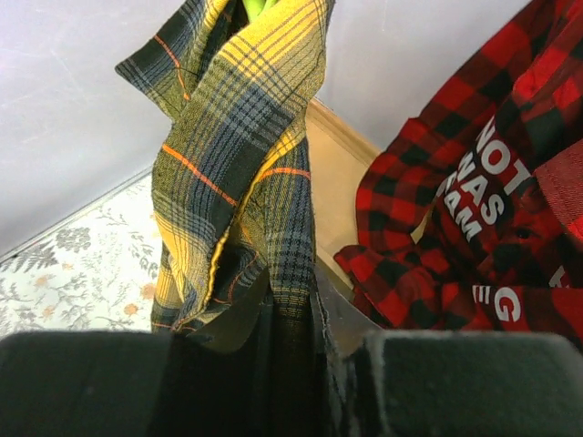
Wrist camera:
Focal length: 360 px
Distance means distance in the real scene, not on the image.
Prompt: Determine the distance from point (150, 154) to point (58, 267).
Response: 27.0 centimetres

Prompt: What is the depth separation between point (253, 330) and point (440, 109), the farther of the two?
Response: 41.3 centimetres

Prompt: Point (35, 86) is how far from the camera?
Response: 49.9 centimetres

